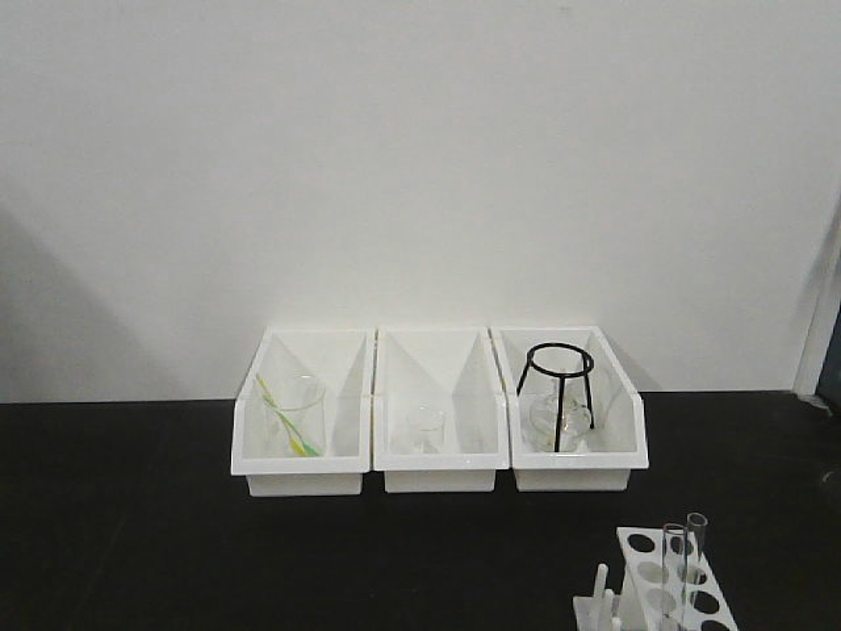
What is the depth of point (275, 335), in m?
0.900
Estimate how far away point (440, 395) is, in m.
0.942
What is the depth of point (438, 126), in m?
0.801
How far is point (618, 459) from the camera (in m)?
0.741
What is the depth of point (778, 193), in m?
0.851
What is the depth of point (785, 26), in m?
0.758
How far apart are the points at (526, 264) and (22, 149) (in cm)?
65.2
